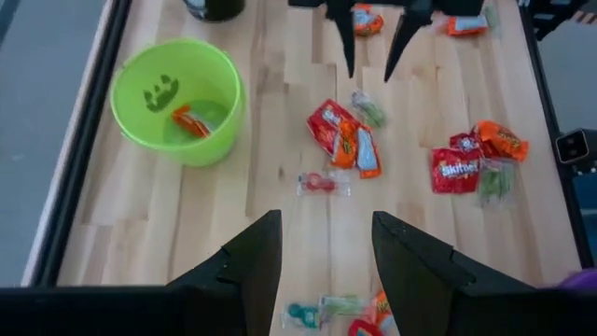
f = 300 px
The red packet located at (x=454, y=163) gets reached by a sideways scan starting at the image centre if the scan goes which way, right or left?
(A) left (B) right
Answer: (B) right
If the gripper needs to retreat from the red packet located at (x=454, y=163), does it go left or right from the camera's viewpoint?
(A) left (B) right
Answer: (A) left
